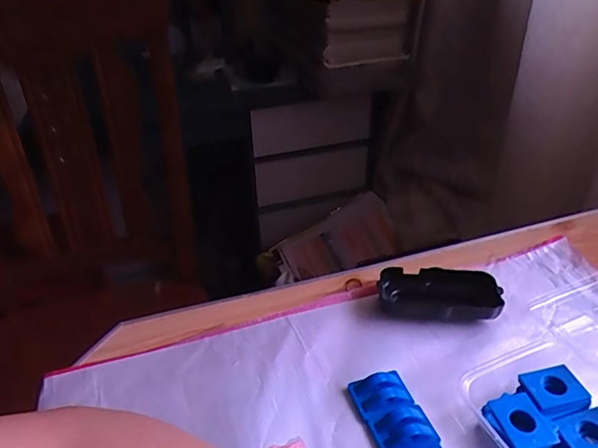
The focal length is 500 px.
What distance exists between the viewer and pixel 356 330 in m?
0.462

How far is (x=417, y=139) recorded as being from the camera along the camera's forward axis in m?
1.308

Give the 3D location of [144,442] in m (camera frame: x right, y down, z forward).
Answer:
(-0.083, 0.117, 0.268)

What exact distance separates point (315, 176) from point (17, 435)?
3.483ft

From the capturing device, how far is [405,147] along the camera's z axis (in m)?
1.319

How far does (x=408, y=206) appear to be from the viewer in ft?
4.247

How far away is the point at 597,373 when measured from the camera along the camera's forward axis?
0.417 metres

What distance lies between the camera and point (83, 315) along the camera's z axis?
1019mm

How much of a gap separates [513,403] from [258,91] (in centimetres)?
89.7

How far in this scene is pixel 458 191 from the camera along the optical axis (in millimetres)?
1250

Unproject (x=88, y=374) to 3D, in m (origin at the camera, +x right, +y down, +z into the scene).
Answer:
(-0.179, 0.128, 0.427)

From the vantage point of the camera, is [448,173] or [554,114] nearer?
[554,114]

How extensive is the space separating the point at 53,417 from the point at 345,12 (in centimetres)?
101.1

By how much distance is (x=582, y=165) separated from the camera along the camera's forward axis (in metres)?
0.881

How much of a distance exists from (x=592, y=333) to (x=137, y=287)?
0.820m

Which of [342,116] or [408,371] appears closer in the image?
[408,371]

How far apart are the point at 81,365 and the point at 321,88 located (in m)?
0.851

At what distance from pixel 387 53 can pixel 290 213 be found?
460 mm

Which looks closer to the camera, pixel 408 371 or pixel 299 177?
pixel 408 371

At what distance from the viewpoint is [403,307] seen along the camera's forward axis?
0.480 m

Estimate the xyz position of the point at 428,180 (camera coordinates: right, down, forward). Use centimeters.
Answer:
(33.1, -11.1, 127.9)

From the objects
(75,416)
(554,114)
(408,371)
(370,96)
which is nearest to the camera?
(75,416)

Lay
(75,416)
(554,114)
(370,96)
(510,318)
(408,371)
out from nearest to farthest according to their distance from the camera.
(75,416), (408,371), (510,318), (554,114), (370,96)
